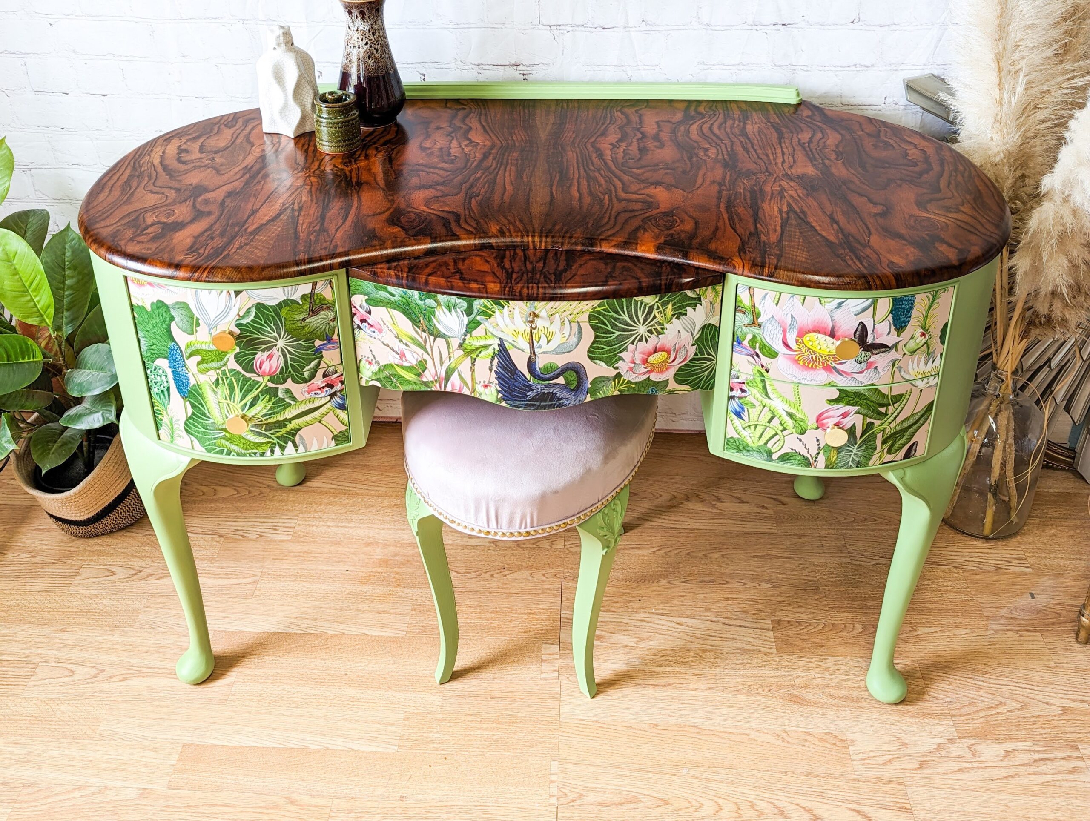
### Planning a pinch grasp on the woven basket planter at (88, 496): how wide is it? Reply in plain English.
The physical width of the woven basket planter at (88, 496) comes out to 0.7 ft.

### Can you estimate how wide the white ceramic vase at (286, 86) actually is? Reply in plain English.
The white ceramic vase at (286, 86) has a width of 0.3 ft.

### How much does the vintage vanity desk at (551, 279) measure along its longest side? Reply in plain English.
In real life, the vintage vanity desk at (551, 279) is about 3.9 ft long.

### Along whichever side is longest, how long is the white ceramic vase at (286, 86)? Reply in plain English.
At its longest, the white ceramic vase at (286, 86) measures roughly 0.5 ft.

